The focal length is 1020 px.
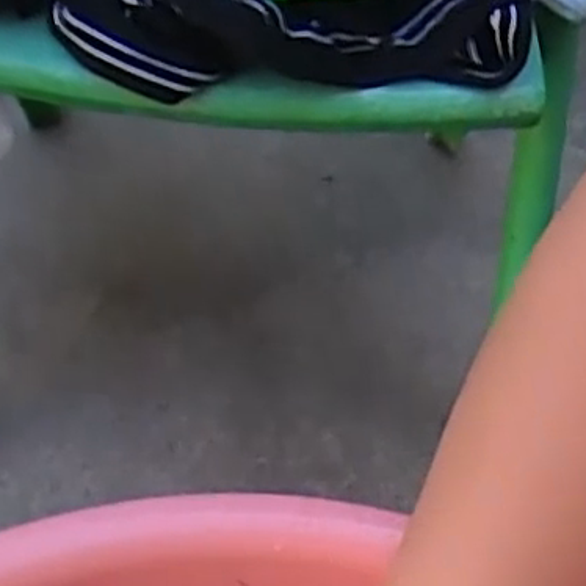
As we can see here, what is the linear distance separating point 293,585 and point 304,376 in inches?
9.88

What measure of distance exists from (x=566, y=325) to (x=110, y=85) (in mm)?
212

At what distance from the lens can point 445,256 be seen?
2.450 ft

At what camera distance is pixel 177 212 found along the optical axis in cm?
74.1

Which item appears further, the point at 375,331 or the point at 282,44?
the point at 375,331

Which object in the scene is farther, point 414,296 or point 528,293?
point 414,296

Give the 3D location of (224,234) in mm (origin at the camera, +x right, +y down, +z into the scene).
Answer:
(-48, -42, 735)

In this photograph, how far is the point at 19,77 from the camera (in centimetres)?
41.7

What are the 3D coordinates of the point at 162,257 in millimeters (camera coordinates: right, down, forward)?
(-92, -25, 725)

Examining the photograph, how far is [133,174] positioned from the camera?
0.74m

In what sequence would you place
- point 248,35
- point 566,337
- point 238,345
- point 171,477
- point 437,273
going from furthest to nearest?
point 437,273 → point 238,345 → point 171,477 → point 248,35 → point 566,337

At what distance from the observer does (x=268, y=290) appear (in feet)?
2.33

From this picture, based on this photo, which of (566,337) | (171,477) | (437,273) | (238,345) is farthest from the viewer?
(437,273)

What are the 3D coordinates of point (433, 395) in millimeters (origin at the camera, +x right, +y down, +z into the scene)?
(88, 64, 630)

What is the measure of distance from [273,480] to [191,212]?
0.754 feet

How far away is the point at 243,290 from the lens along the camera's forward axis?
718 mm

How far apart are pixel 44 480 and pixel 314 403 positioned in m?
0.16

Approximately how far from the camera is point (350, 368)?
0.65m

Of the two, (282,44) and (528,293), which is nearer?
(528,293)

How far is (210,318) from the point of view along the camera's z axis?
2.275 ft

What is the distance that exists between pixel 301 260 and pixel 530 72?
33.1 centimetres

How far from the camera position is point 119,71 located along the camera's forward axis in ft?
1.33

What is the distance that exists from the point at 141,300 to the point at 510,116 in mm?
344
